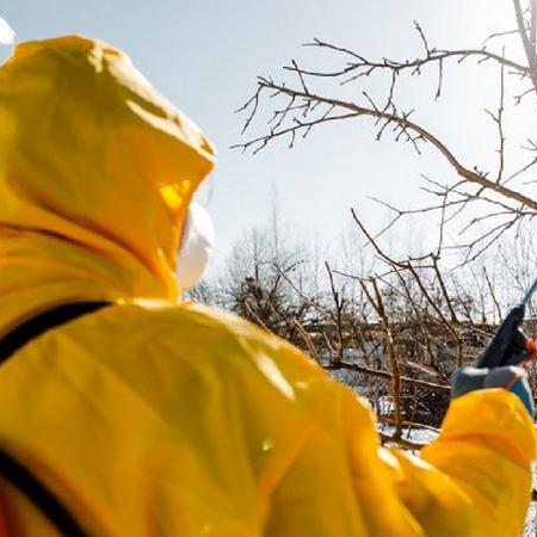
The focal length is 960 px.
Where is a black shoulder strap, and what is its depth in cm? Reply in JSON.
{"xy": [10, 350], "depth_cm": 101.5}
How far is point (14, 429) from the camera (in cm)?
98.0
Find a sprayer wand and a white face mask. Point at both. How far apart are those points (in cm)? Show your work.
Sprayer wand: at (508, 328), depth ≈ 159.3 cm
White face mask: at (195, 247), depth ≈ 125.9 cm
Offset in the image plane ≈ 49.9 cm
Depth offset = 159.3 - 125.9 = 33.4 cm
Straight-line distance = √(offset in the image plane² + depth offset²) = √(49.9² + 33.4²) = 60.0 cm
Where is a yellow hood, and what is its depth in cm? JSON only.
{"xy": [82, 158], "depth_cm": 110.6}
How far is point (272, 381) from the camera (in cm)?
103.3
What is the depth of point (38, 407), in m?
0.98
